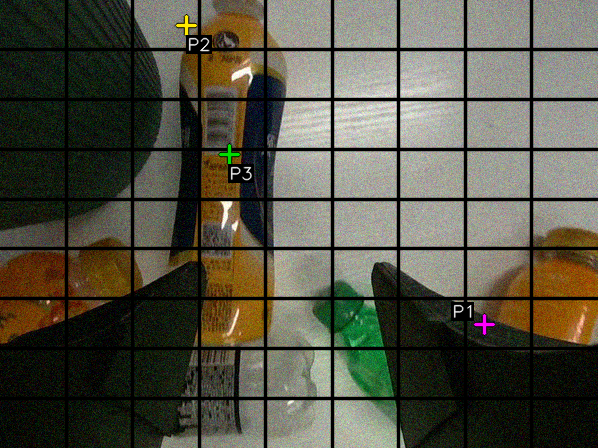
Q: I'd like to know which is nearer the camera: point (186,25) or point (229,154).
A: point (229,154)
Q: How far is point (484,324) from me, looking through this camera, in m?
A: 0.082 m
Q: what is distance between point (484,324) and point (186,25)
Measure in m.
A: 0.258 m
